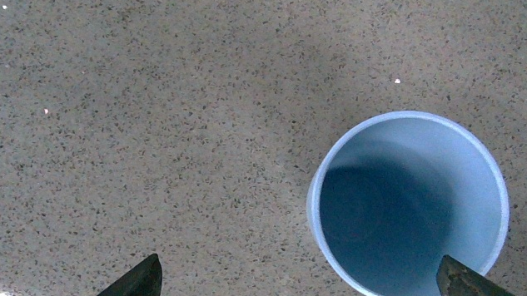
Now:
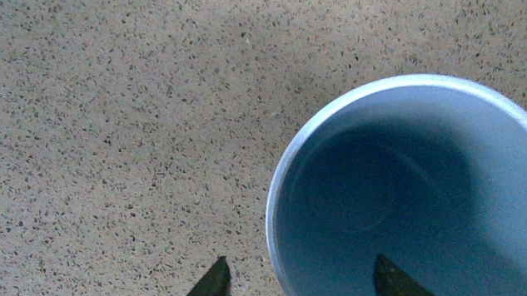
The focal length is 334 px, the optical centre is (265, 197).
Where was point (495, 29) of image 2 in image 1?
out of view
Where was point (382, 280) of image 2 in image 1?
on the gripper
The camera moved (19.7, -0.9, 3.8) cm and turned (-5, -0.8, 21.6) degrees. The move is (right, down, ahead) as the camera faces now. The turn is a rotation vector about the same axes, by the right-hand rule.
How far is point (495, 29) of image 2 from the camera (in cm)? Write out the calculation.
In image 1: out of view, so can't triangulate
Estimated depth ≈ 18.5 cm
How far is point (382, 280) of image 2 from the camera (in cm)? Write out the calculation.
In image 1: it moves with the camera, so can't triangulate
Estimated depth ≈ 9.2 cm
